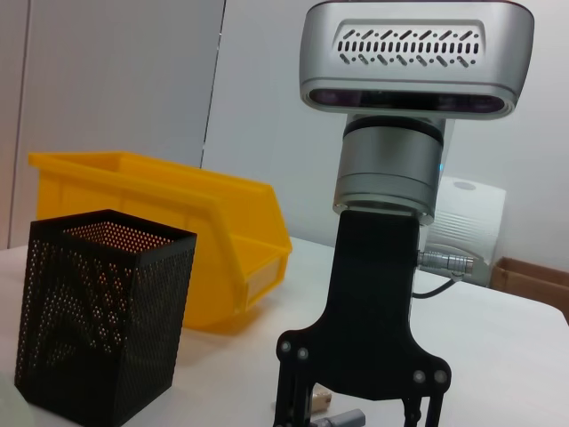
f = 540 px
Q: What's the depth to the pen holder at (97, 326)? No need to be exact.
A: 31 cm
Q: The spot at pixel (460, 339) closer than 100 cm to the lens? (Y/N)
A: Y
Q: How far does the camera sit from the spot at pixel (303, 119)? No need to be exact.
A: 90 cm
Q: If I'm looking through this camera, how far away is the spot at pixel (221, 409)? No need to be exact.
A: 36 cm
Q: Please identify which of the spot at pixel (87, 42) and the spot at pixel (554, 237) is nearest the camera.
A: the spot at pixel (87, 42)
